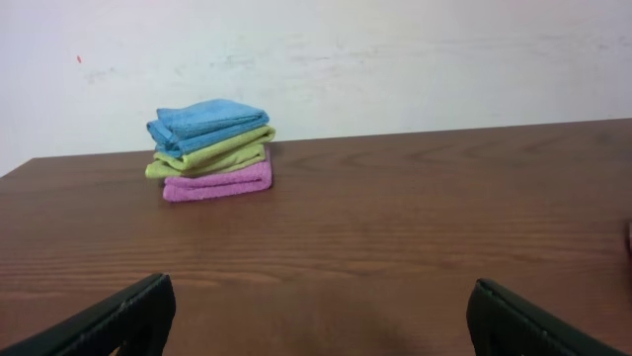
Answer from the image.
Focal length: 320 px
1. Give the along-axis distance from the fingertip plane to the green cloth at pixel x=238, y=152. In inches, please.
about 15.0 inches
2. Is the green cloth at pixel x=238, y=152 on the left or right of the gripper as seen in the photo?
left
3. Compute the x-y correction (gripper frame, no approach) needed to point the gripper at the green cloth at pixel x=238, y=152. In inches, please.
4.8 inches to the left, 4.2 inches down
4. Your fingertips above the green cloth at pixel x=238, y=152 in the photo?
no
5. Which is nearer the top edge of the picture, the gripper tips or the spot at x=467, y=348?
the gripper tips
